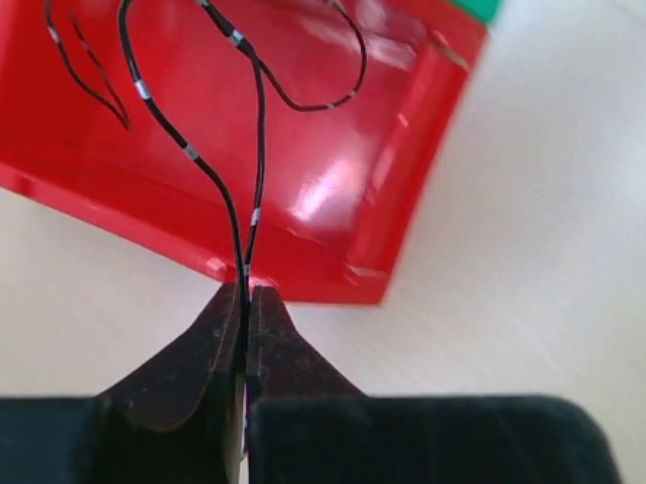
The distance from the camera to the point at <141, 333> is 30.4 cm.
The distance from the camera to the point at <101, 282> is 30.4 cm.
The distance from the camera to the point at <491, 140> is 26.2 cm.
